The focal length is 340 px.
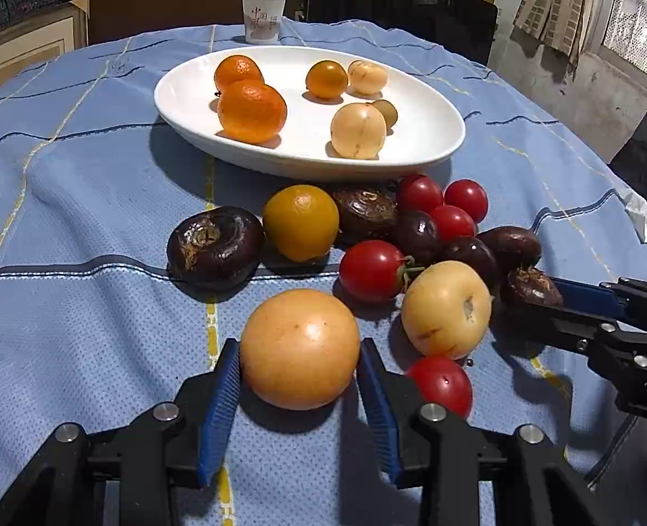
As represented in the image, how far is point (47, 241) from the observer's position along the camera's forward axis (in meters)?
0.151

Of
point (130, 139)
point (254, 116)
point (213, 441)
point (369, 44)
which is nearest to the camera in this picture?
point (213, 441)

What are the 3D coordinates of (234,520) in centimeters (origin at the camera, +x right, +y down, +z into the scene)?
(-2.9, 8.8, 8.9)

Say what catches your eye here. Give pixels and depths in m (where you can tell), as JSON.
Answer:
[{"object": "oval plate", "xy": [435, 144]}, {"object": "paper cup", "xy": [264, 18], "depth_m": 0.417}, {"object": "round fruit", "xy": [300, 348], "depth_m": 0.103}, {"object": "tablecloth", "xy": [55, 287], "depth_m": 0.134}]

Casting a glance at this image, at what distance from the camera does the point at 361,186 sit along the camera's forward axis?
0.187 m

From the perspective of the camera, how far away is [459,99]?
36.4 centimetres

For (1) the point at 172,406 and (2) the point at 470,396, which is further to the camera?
(2) the point at 470,396

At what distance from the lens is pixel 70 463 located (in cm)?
4.9

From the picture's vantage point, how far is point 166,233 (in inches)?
6.70

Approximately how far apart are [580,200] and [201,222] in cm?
35.4

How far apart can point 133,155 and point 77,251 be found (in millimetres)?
98

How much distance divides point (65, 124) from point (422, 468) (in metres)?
0.370

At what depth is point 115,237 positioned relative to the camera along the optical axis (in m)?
0.154

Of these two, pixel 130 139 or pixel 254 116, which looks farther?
pixel 130 139

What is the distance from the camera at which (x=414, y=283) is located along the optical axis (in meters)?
0.137

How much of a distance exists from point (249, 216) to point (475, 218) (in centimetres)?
13.9

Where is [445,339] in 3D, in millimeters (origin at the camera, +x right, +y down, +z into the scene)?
(47, 29, 123)

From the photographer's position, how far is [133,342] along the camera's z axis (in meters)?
0.124
